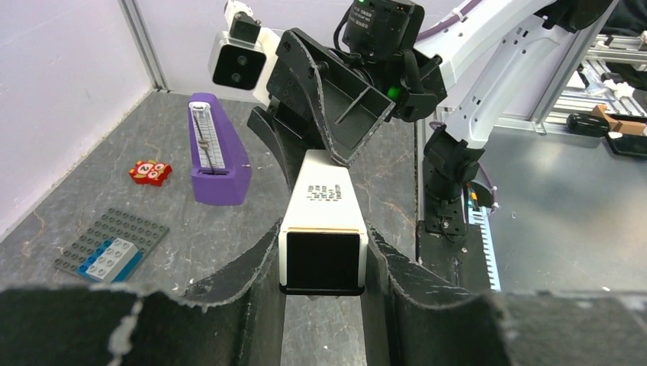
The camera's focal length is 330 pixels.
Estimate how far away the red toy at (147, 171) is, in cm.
66.0
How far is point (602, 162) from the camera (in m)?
0.732
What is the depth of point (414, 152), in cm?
74.1
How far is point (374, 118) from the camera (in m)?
0.246
